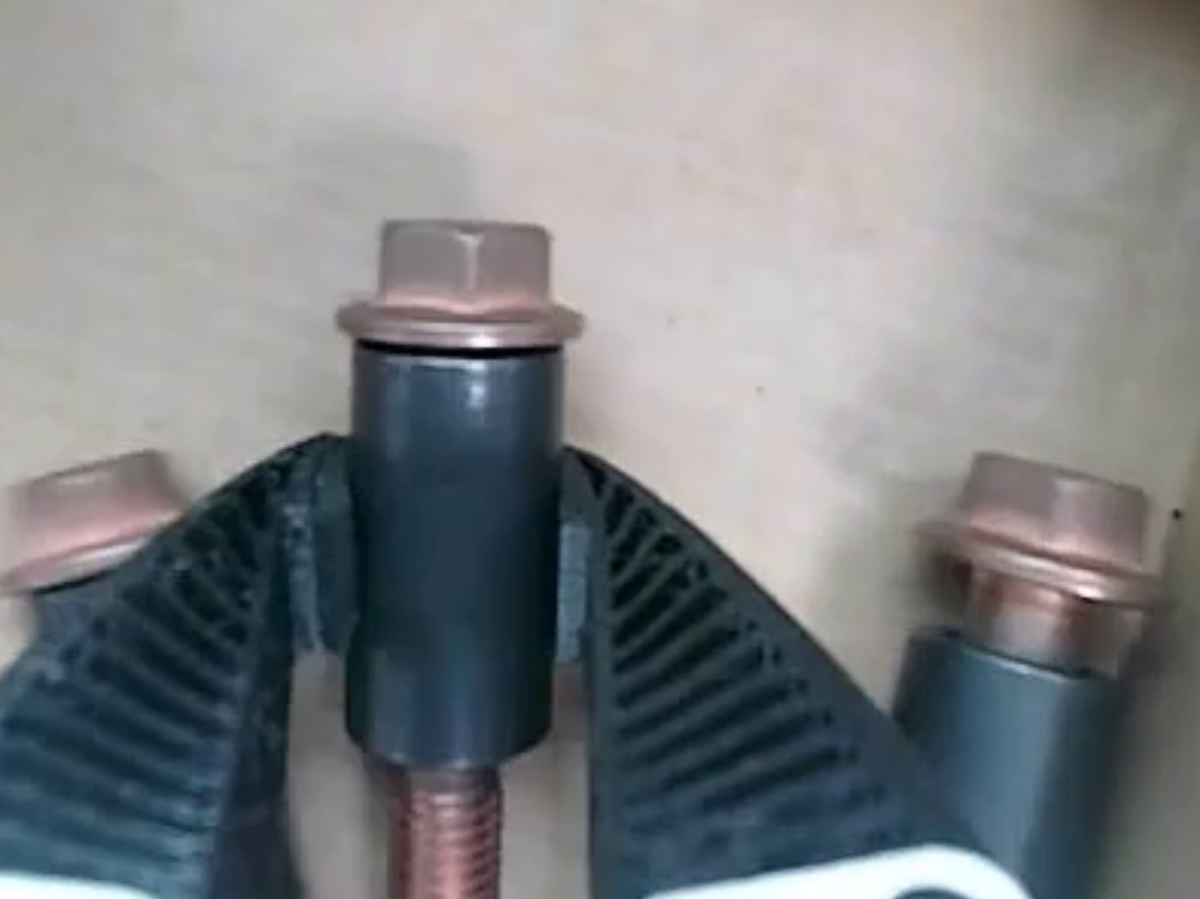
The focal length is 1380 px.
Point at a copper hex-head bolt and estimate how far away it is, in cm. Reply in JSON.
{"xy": [1049, 540], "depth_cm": 12.2}
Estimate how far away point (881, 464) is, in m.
0.143
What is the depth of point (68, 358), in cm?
15.5
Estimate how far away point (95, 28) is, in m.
0.159
